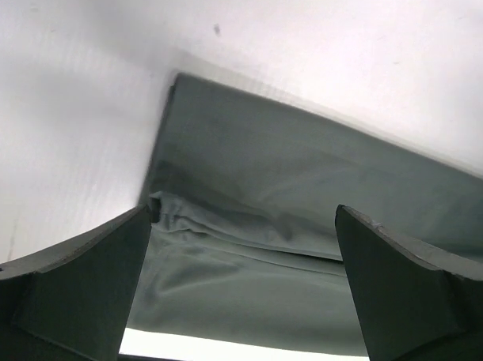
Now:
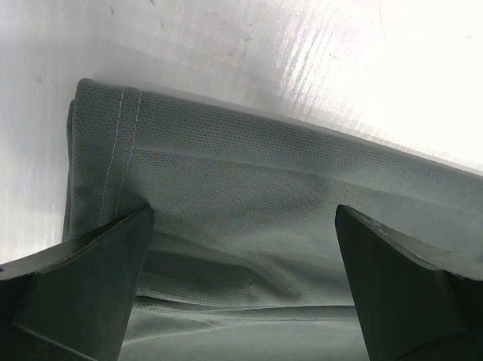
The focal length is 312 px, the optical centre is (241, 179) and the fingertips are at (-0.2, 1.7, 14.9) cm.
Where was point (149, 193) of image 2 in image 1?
[205, 152]
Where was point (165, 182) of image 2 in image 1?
[217, 145]
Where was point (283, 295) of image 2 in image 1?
[290, 241]
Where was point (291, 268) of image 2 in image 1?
[293, 222]
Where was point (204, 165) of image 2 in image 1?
[241, 134]
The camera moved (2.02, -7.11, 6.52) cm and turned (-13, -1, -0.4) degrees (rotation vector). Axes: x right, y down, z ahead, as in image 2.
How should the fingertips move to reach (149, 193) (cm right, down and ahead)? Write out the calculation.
Match in image 1: (205, 152)
Lens distortion: small
Without the rotation = (205, 152) rotated by (13, 1, 0.4) degrees = (209, 78)
Shift in y = 78 − 193 = -115 px
Pixels from centre = 78 − 179 = -101 px
Depth = (focal length × move down − pixels from centre × move ahead) / shift = (312 × (-7.11) − (-101) × 6.52) / (-115) = (-2218.32 − (-658.52)) / (-115) = -1559.8 / (-115) = 13.6 cm
Right of the camera = (x − centre x) × depth / focal length = (149 − 241) × 13.6 / 312 = -4.0 cm
Down from the camera = (y − centre y) × depth / focal length = (193 − 179) × 13.6 / 312 = 0.6 cm
From the fingertips = (right, down, depth) − fingertips = (-4.0, 0.6, 13.6) − (-0.2, 1.7, 14.9) = (-3.8, -1.1, -1.3) cm
Between the fingers? maybe
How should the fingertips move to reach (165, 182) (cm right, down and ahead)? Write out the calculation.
Match in image 1: (217, 145)
Lens distortion: small
Without the rotation = (217, 145) rotated by (13, 1, 0.4) degrees = (222, 70)
Shift in y = 70 − 182 = -112 px
Pixels from centre = 70 − 179 = -109 px
Depth = (focal length × move down − pixels from centre × move ahead) / shift = (312 × (-7.11) − (-109) × 6.52) / (-112) = (-2218.32 − (-710.68)) / (-112) = -1507.64 / (-112) = 13.5 cm
Right of the camera = (x − centre x) × depth / focal length = (165 − 241) × 13.5 / 312 = -3.3 cm
Down from the camera = (y − centre y) × depth / focal length = (182 − 179) × 13.5 / 312 = 0.1 cm
From the fingertips = (right, down, depth) − fingertips = (-3.3, 0.1, 13.5) − (-0.2, 1.7, 14.9) = (-3.1, -1.6, -1.4) cm
Between the fingers? no
